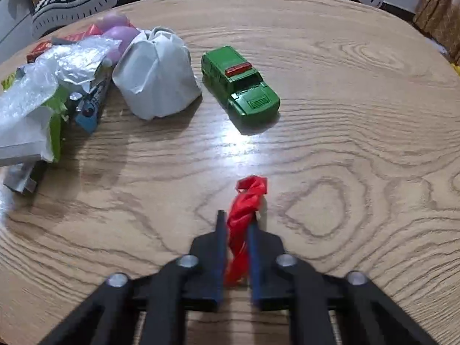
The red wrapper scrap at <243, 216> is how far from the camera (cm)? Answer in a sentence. From the lens, the red wrapper scrap at <243, 216> is about 10.7 cm away.
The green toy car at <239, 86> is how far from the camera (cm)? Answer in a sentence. From the lens, the green toy car at <239, 86> is about 15.8 cm away.
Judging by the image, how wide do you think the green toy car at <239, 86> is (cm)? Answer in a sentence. The real width of the green toy car at <239, 86> is roughly 3.8 cm.
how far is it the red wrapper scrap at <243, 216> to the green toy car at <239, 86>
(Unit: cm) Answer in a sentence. A string stretched from the red wrapper scrap at <243, 216> to the green toy car at <239, 86> would measure 9.5 cm.
